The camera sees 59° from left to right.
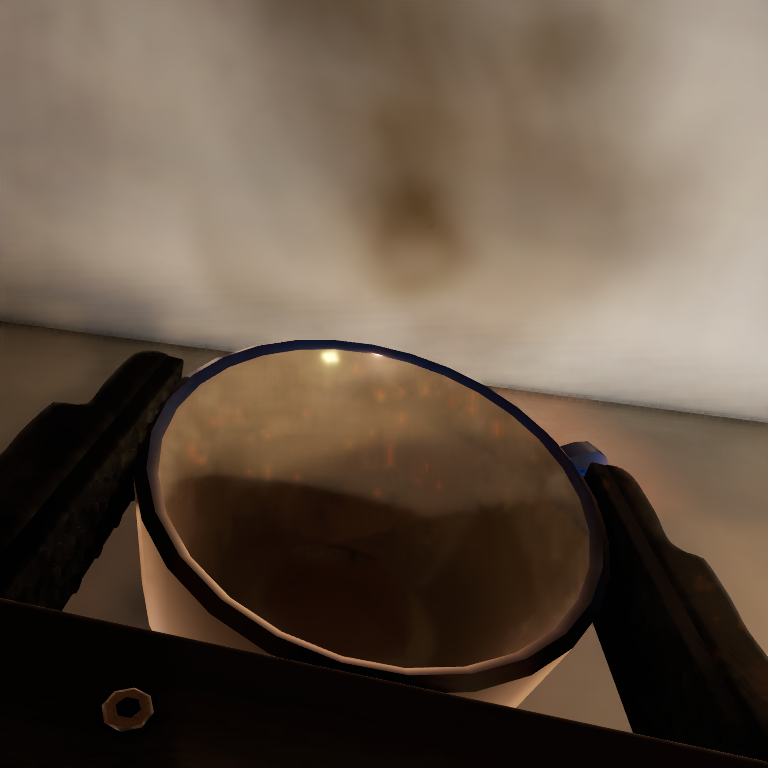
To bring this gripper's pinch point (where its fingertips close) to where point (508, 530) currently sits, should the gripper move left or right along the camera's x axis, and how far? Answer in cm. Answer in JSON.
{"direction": "right", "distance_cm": 3.0}

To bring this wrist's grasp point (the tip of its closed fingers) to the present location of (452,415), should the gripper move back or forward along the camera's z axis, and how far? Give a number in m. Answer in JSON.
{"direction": "forward", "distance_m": 0.018}

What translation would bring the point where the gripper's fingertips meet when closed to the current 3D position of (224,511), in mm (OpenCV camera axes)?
(-38, 16, 13)

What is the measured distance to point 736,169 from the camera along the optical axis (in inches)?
11.97

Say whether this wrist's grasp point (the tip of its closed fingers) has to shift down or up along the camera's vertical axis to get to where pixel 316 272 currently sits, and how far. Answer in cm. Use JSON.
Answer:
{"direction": "up", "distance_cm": 6.4}

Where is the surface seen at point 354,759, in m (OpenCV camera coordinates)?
(-0.002, 0.030, 0.056)

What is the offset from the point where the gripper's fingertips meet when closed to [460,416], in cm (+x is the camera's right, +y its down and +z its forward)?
(1.9, -0.6, 1.8)

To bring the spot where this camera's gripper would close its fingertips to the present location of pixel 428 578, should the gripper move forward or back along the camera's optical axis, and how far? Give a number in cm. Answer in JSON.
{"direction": "forward", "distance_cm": 2.7}

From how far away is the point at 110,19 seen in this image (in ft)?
0.78

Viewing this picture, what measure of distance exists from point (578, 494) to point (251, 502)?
8.0cm

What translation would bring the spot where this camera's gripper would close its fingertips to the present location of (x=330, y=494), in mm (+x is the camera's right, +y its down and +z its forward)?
(-14, 15, 31)

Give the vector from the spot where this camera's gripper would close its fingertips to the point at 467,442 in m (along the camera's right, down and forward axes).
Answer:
(0.021, 0.000, 0.018)

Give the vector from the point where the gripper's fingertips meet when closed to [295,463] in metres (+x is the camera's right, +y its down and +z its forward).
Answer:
(-0.022, 0.006, 0.025)

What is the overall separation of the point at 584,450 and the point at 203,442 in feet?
0.30

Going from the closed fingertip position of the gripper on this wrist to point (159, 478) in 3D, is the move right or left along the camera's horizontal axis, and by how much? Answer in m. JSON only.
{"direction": "left", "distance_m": 0.039}

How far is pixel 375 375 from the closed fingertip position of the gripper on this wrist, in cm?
2.5

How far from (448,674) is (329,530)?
0.09m

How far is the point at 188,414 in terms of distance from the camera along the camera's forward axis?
13.9 cm

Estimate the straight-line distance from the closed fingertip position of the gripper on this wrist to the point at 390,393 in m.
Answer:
0.02

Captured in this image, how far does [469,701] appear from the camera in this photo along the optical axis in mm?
64
